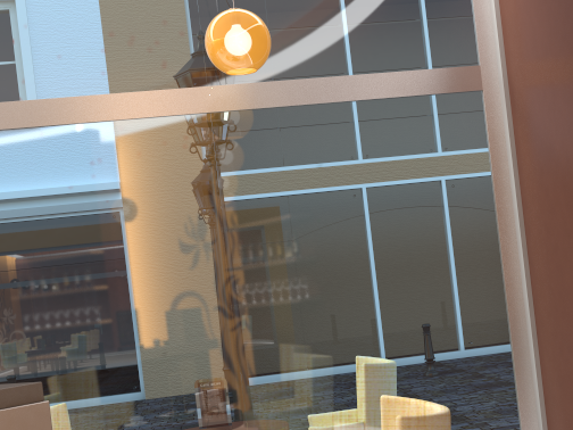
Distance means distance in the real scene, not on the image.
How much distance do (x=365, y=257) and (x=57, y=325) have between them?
169 cm

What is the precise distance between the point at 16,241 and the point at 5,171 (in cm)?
37

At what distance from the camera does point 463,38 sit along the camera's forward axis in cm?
577

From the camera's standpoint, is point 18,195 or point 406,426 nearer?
point 406,426

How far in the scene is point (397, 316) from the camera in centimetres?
560

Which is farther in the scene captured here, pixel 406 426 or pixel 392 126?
pixel 392 126

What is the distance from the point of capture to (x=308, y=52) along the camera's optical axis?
18.7ft

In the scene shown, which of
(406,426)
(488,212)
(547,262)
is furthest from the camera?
(488,212)

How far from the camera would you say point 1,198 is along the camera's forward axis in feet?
18.1

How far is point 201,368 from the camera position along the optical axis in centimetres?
550

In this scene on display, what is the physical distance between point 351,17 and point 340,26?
0.08m

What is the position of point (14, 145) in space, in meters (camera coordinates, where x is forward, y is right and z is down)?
(5.53, -1.42, -0.36)

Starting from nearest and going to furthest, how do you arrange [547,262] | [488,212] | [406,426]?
[406,426]
[547,262]
[488,212]

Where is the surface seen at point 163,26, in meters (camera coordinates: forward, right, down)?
(5.64, -0.66, -1.01)

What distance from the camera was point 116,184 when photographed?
555 cm

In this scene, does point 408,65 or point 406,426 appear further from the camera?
point 408,65

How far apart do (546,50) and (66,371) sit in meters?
2.99

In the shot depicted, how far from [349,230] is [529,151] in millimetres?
1076

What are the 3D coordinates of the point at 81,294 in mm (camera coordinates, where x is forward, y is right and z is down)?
(5487, -1083, 424)

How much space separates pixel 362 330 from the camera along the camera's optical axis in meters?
5.58

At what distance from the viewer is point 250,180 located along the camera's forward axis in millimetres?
5607

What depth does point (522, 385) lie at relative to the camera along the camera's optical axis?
18.4ft

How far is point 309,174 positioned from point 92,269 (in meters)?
1.27
